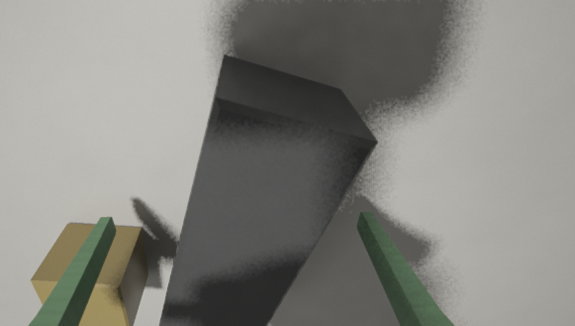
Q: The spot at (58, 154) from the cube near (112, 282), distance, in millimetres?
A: Best guess: 49 millimetres.
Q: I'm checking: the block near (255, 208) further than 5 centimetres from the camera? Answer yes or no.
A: yes
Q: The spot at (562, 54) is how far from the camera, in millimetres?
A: Close to 107 millimetres.
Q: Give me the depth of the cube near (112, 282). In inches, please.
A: Roughly 4 inches.
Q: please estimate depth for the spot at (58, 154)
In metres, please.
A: About 0.10 metres.
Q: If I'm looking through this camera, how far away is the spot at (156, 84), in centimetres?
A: That's 9 centimetres.
